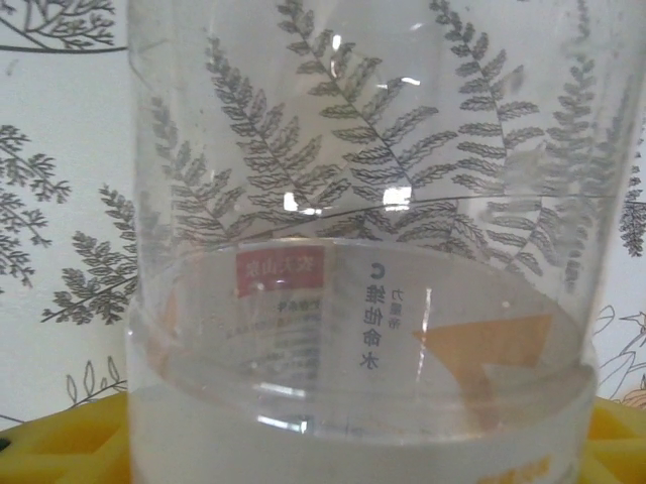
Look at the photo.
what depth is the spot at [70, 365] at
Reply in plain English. The depth is 9.2 cm.
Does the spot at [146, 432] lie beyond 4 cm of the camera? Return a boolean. true
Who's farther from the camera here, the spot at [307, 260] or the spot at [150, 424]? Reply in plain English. The spot at [307, 260].
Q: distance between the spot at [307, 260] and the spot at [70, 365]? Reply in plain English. Best guess: 6.1 cm.
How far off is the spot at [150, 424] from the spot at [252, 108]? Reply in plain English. About 6.5 cm, straight-line.
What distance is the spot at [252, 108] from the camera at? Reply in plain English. I'd say 8.6 cm.
